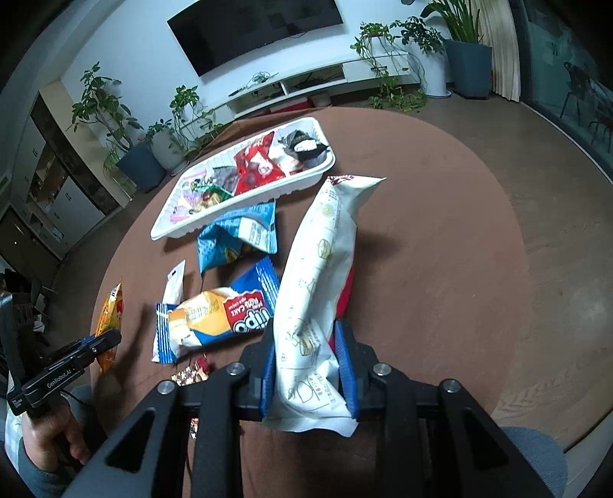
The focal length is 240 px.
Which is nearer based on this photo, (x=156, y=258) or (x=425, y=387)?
(x=425, y=387)

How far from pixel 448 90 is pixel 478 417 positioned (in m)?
2.444

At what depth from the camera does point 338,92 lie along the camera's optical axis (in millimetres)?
1671

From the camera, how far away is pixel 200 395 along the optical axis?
0.208ft

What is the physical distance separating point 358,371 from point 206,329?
14.2 centimetres

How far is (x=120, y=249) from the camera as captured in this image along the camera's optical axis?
40.3cm

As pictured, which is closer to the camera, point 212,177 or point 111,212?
point 212,177

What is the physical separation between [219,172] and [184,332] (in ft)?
0.854

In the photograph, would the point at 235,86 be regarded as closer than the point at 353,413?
No

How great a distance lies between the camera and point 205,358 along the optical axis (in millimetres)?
171

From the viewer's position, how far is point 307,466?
11.1 cm

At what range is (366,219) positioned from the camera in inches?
8.63

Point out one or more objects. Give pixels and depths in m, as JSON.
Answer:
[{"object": "tray", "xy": [168, 229], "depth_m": 0.291}, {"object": "long white packet", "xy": [322, 261], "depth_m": 0.115}]

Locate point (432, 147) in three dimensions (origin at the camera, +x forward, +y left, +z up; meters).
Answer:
(0.262, -0.176, 0.164)

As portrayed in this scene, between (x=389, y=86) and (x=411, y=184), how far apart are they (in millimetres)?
1858

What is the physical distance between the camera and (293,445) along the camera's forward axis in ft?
0.402

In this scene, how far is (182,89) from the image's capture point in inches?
63.00

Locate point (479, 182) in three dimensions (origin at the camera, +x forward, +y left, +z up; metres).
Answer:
(0.201, -0.196, 0.094)
